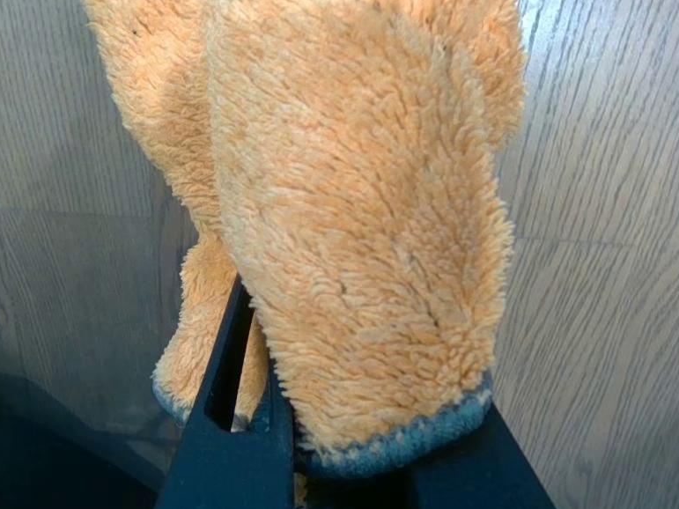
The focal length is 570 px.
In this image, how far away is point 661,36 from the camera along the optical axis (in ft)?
1.263

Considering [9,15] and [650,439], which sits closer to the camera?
[9,15]

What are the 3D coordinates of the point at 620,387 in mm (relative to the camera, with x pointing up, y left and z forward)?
(-106, -221, 474)

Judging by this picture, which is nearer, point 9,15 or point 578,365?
point 9,15

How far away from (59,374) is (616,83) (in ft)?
1.564

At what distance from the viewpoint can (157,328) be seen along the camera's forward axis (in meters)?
0.450

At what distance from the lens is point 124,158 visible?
15.53 inches

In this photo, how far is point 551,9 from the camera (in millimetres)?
374

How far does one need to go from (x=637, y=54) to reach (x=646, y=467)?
338 millimetres

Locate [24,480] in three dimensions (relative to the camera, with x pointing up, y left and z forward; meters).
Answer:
(-0.160, 0.224, 0.375)

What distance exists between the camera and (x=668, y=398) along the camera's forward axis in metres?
0.476

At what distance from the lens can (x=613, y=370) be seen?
46.8cm

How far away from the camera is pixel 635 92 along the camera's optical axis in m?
0.397

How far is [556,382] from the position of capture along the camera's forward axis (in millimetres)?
476

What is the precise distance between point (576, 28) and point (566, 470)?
357 millimetres

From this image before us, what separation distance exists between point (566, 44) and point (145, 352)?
0.381 m

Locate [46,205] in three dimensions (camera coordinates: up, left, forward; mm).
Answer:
(36, 219, 405)

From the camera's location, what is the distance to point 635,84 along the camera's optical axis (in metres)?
0.396

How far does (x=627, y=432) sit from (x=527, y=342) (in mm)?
120

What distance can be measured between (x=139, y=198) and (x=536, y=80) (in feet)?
0.931
